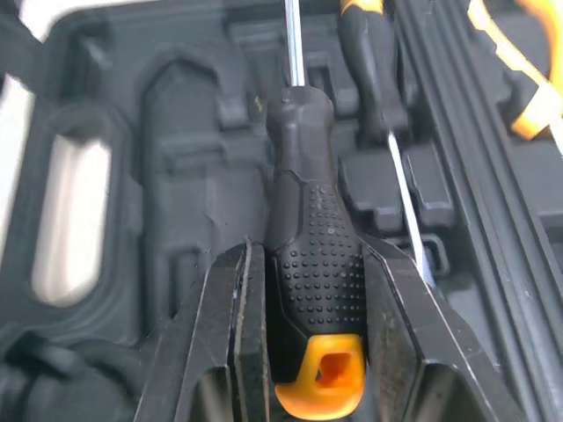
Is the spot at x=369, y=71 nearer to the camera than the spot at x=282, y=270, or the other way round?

spot at x=282, y=270

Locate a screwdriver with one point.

x=303, y=176

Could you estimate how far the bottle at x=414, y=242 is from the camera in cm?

bottle not found

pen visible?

no

